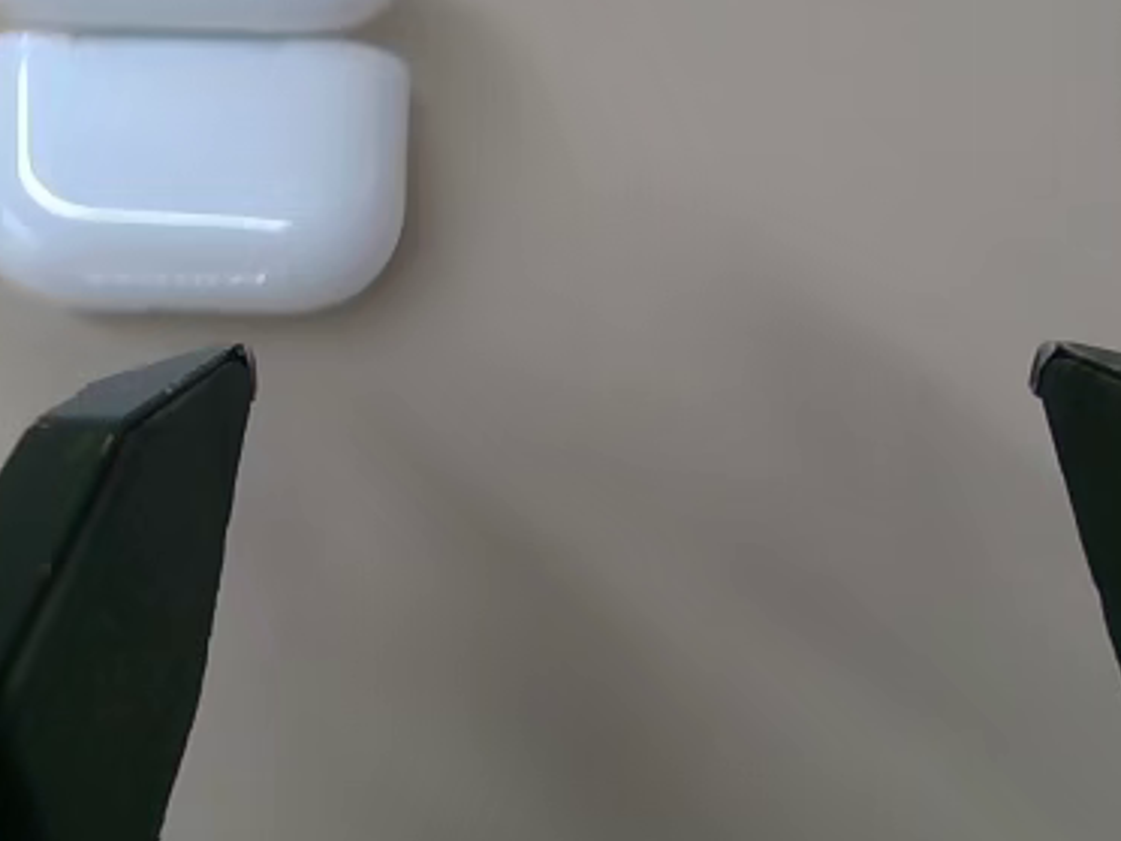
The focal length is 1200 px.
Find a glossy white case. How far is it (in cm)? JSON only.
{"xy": [143, 173], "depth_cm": 12.7}
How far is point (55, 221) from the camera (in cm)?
12.5
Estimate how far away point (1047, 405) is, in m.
0.100
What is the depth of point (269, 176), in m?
0.129
